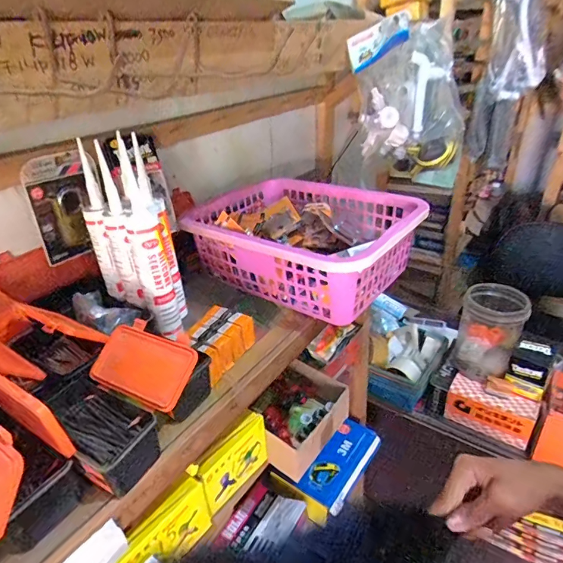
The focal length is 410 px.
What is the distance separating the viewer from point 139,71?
43.9 cm

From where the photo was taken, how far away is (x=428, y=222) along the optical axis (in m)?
1.609

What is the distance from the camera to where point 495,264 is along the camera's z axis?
7.031 ft

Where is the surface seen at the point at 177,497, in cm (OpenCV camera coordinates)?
(-15.2, 31.6, 59.5)

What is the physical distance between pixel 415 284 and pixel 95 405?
1531mm

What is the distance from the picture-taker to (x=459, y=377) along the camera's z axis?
999mm

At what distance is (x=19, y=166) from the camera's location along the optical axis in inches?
24.30

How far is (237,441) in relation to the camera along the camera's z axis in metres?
0.678

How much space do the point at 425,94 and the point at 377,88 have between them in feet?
0.666

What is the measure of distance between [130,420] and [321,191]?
59.3cm

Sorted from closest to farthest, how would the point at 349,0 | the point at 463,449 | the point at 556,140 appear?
the point at 463,449 → the point at 349,0 → the point at 556,140

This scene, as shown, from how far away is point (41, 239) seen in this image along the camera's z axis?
678mm

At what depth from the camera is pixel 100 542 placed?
42.6 centimetres

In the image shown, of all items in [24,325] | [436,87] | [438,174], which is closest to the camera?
[24,325]

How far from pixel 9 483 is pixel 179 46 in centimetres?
47.6

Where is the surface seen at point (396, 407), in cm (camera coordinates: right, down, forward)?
(30.1, 33.0, 106.2)

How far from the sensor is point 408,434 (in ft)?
3.506

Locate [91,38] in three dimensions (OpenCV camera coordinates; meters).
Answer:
(-0.182, -0.233, 0.390)

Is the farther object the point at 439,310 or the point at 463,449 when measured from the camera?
the point at 439,310

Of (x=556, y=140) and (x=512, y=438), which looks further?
(x=556, y=140)

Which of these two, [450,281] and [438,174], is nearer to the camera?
[438,174]

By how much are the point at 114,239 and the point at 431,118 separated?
0.838m

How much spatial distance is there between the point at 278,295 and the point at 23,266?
43.6 centimetres
